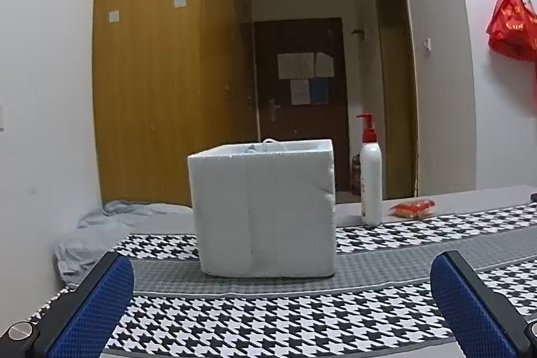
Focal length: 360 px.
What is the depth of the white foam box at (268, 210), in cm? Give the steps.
Physical size: about 17.2 cm
Edge pixels: (194, 214), (334, 208)
Size in pixels = sqrt((334 - 194)^2 + (214 - 208)^2) = 140 px
Depth = focal length * physical size / size in pixels = 360 * 17.2 / 140 = 44.2 cm
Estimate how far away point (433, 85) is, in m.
1.959
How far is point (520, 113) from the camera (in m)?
1.453
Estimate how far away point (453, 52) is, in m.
1.640
